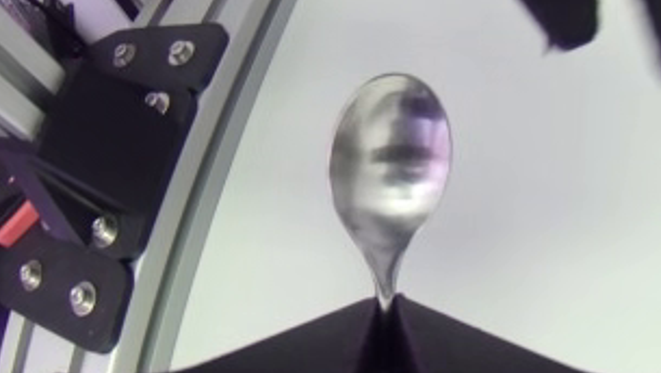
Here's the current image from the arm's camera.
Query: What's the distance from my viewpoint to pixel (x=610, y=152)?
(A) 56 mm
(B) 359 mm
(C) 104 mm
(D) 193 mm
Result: (D) 193 mm
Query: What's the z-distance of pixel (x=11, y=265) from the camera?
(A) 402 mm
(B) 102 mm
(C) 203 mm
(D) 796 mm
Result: (C) 203 mm
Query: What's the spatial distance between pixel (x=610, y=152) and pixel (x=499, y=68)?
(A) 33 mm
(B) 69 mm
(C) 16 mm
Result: (B) 69 mm
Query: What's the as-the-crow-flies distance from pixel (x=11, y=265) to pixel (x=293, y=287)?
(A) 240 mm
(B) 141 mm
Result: (B) 141 mm
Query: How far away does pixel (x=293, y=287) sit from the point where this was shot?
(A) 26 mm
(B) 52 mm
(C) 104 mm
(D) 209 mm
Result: (D) 209 mm
